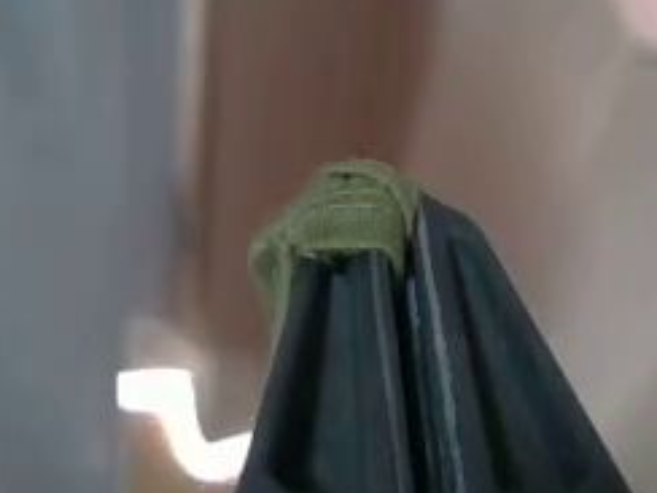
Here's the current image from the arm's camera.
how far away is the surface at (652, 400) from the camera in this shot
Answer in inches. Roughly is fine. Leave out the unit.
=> 26
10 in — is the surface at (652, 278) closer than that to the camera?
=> Nope
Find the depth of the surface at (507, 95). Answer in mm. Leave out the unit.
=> 561
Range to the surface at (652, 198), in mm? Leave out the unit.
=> 561
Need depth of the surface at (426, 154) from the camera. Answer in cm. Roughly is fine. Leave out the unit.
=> 62
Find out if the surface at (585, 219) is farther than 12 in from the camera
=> Yep
